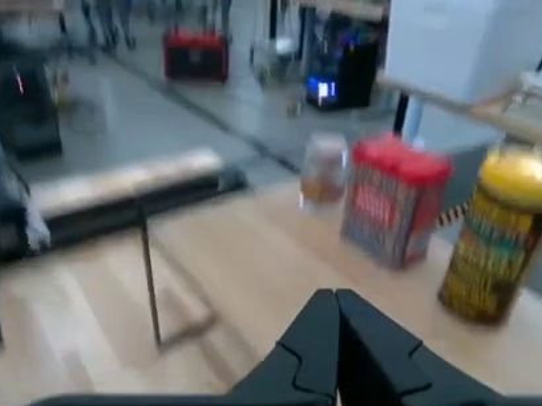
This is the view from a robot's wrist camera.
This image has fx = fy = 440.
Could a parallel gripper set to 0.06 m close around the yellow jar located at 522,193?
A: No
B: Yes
B
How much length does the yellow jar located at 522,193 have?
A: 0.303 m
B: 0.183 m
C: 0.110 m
C
